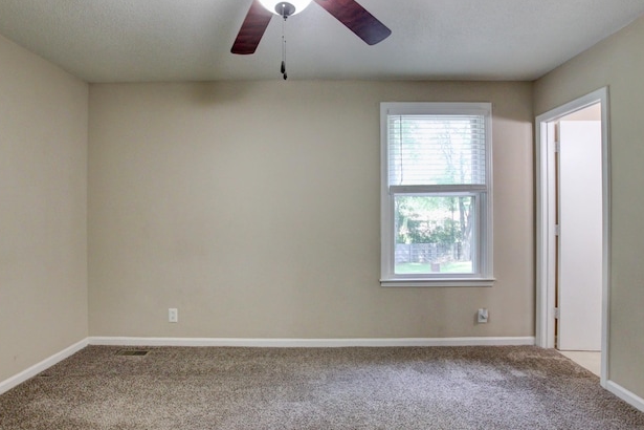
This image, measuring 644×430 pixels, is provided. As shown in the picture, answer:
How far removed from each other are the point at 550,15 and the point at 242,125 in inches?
93.8

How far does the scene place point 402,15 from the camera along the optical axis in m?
2.03

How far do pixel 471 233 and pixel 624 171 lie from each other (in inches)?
46.5

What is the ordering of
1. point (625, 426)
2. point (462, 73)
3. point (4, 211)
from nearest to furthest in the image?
1. point (625, 426)
2. point (4, 211)
3. point (462, 73)

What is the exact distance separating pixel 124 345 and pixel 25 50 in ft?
8.21

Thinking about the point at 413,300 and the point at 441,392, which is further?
the point at 413,300

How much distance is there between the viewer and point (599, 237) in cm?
292

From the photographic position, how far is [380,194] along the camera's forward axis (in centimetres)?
302

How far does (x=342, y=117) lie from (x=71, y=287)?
2.83 metres

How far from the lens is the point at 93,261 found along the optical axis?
3023mm

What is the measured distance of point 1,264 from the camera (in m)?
2.24

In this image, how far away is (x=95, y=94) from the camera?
3032 mm

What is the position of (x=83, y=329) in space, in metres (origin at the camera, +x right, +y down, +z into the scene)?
(-2.18, 1.05, 2.98)

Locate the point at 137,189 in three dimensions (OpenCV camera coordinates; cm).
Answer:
(-170, -24, 302)

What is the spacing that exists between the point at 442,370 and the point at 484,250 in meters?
1.16

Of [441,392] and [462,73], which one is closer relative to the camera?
[441,392]

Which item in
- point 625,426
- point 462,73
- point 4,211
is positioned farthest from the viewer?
point 462,73

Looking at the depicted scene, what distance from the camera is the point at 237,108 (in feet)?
9.91

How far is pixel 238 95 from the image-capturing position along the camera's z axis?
3.02m

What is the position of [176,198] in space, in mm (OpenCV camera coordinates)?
(-1340, -149, 3018)

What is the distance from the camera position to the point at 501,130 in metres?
3.05

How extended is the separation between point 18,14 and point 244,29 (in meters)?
1.53
